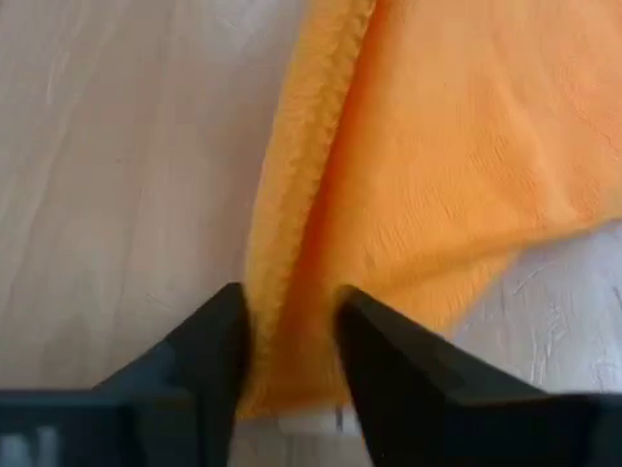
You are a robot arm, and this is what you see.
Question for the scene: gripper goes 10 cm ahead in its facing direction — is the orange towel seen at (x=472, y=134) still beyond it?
no
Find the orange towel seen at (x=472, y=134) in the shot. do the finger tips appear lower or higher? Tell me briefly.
In the shot, the finger tips appear lower than the orange towel seen at (x=472, y=134).
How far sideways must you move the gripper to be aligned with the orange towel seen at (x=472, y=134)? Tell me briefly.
Close to 6.6 cm right.
